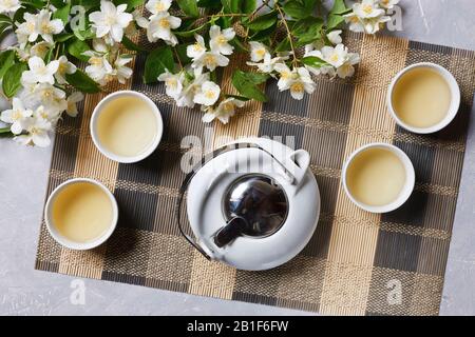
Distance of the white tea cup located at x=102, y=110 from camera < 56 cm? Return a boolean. false
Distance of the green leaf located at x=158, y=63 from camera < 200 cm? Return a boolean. true
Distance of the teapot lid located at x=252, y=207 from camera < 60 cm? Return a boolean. false
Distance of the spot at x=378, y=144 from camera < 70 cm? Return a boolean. false
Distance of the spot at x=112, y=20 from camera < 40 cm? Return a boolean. false
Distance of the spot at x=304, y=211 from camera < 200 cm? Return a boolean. true
